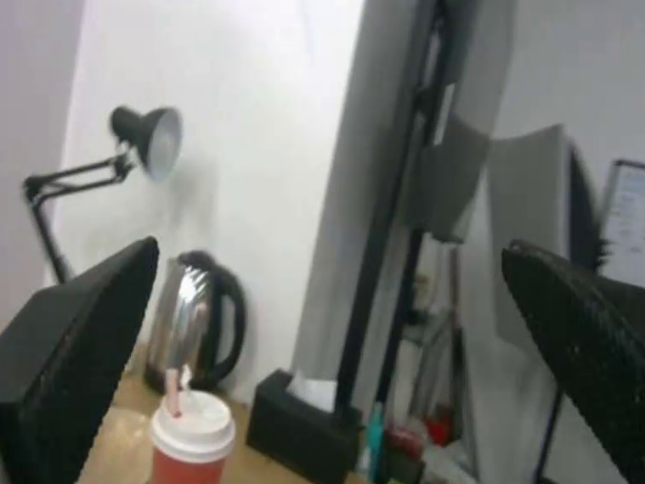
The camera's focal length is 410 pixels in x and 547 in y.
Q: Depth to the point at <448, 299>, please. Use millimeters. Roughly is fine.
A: 2758
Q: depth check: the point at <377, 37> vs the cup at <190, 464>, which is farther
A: point at <377, 37>
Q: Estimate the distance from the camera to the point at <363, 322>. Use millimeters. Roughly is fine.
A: 980
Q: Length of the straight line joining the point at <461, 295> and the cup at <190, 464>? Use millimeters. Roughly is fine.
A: 2634
